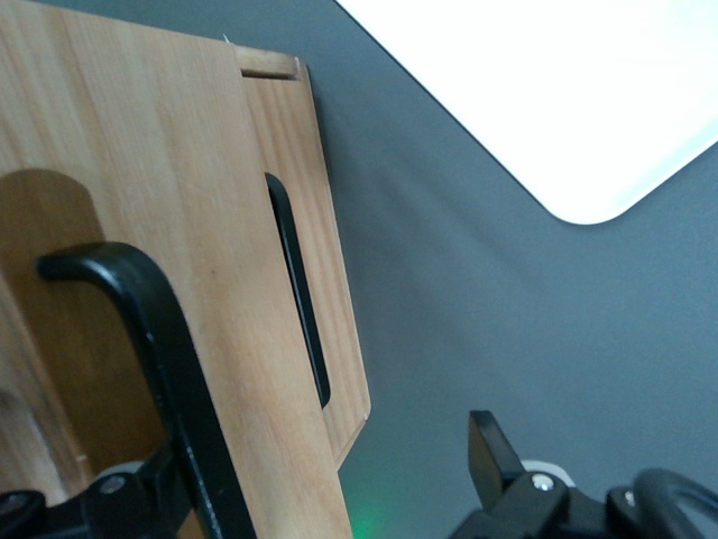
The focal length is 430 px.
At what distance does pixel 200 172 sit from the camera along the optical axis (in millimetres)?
169

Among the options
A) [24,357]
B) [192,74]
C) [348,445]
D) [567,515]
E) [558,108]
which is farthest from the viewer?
[348,445]

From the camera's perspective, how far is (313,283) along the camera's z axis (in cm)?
34.7

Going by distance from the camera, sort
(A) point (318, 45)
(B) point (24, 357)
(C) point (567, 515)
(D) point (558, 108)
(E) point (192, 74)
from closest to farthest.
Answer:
(C) point (567, 515)
(B) point (24, 357)
(E) point (192, 74)
(D) point (558, 108)
(A) point (318, 45)

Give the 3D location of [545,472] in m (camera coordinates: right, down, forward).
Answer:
(0.043, 0.048, 0.101)

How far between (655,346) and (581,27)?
0.761 feet

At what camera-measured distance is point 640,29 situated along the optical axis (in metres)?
0.262

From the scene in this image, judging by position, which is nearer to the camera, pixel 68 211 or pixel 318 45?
pixel 68 211

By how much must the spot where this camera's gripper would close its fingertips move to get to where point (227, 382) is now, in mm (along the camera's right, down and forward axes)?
(-46, -8, 19)

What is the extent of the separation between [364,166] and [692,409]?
0.319m

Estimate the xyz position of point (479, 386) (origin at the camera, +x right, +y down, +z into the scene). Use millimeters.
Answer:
(105, 107, 393)

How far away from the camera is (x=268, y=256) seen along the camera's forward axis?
20.6 cm

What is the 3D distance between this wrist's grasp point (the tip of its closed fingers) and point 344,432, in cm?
25.4

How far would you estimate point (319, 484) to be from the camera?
0.231 metres

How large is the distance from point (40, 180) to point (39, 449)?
0.073 m

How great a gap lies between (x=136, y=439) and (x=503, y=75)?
0.301 meters

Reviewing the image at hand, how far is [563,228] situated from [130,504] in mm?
312

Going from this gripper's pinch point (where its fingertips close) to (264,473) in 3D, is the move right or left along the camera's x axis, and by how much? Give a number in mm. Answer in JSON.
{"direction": "left", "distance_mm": 35}

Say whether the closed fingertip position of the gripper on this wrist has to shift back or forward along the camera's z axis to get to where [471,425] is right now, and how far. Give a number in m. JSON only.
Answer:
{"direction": "back", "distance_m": 0.027}

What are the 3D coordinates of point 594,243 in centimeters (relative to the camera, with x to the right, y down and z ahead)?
(16.8, -1.9, 31.4)

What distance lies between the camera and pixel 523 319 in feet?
1.165

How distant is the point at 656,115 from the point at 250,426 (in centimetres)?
30.0

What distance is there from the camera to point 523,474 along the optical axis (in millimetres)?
100

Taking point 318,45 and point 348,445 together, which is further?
point 348,445

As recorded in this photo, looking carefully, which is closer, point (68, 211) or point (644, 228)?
point (68, 211)

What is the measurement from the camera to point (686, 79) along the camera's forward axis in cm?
26.1

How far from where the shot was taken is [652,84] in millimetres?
268
